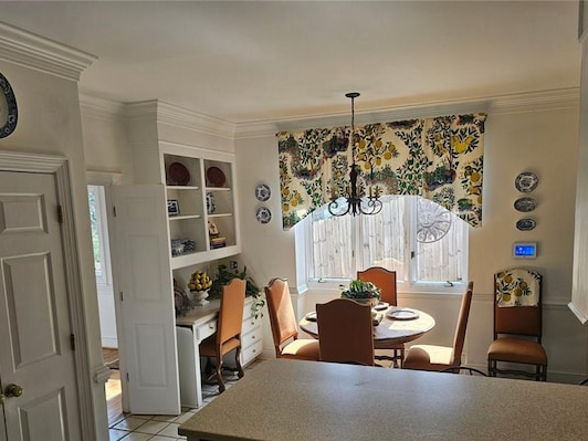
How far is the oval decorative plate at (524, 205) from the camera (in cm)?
425.8
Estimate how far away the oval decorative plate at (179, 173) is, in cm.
446.1
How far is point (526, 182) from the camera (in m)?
4.230
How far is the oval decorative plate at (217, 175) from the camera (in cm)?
501.0
